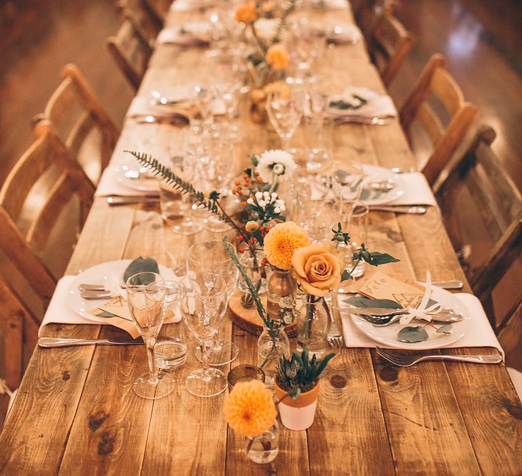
**Question:** In the actual world, the white plate at (x=433, y=339) is how far from the kraft paper place card at (x=393, y=289)? Reply in plain English.
**Answer:** It's about 0.4 feet.

**Question:** In the actual world, the wine glass at (x=229, y=276) is how far from the table setting cutlery at (x=420, y=358)? Reply in plain English.
**Answer:** It's about 1.1 feet.

**Question:** In the actual world, the white napkin at (x=469, y=339) is how far from the silver knife at (x=398, y=311)? Reply in plain English.
**Answer:** It's about 0.4 feet.

